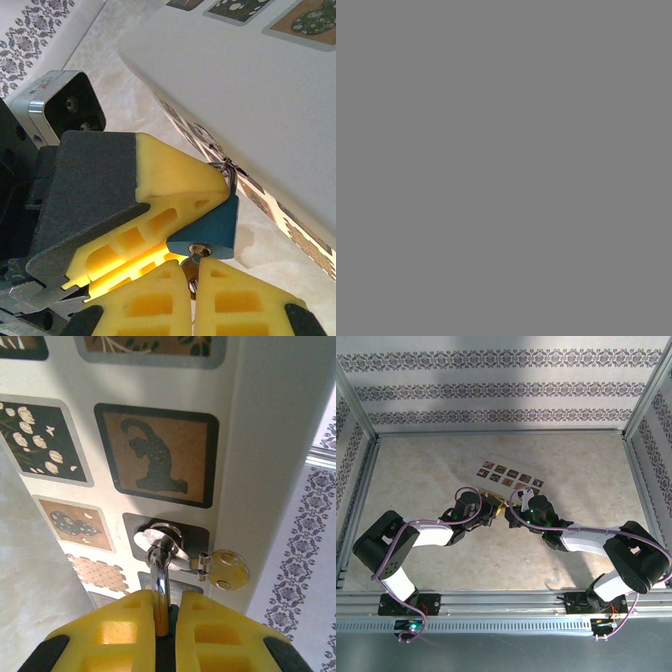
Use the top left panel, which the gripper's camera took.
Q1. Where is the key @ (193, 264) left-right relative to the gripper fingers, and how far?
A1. 0.1 cm to the right

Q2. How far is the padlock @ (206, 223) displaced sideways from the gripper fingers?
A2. 0.6 cm to the right

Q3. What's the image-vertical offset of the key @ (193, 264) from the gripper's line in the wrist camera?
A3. 0.8 cm up

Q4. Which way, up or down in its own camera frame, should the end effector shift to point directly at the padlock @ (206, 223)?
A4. up

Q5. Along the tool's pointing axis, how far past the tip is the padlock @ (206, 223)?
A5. 1.3 cm

